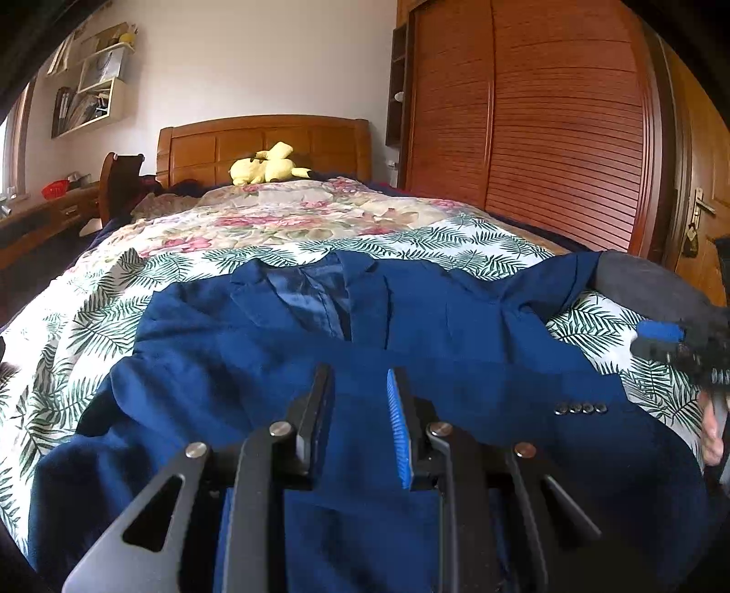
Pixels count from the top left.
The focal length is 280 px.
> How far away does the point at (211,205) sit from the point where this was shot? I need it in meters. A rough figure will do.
The depth is 1.12 meters.
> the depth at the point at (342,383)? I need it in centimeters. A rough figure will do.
Roughly 21 centimeters from the viewpoint.
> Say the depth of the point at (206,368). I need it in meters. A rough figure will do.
Estimated at 0.19 meters.
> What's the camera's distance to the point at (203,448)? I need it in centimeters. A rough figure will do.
About 6 centimeters.
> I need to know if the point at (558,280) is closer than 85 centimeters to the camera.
yep
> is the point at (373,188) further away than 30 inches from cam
yep
